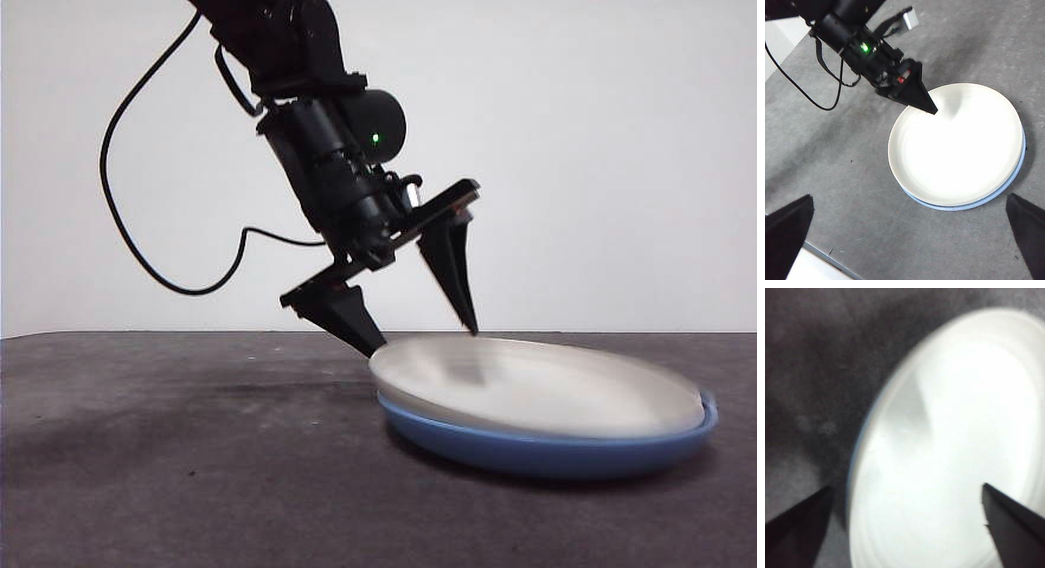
camera proximity the surface at x=786, y=361 vs the white plate at pixel x=968, y=433: the surface at x=786, y=361
camera proximity the surface at x=975, y=354 vs the surface at x=793, y=377: the surface at x=793, y=377
the surface at x=905, y=339 distance to camera: 0.16 m
viewer distance to the surface at x=861, y=337: 0.15 m
distance from the white plate at pixel x=968, y=433 to the surface at x=786, y=361: 0.12 m
the surface at x=886, y=422 camera distance: 0.15 m
the surface at x=975, y=354–the surface at x=793, y=377 distance: 0.11 m
point-to-point distance the surface at x=861, y=337–the surface at x=905, y=339: 0.03 m
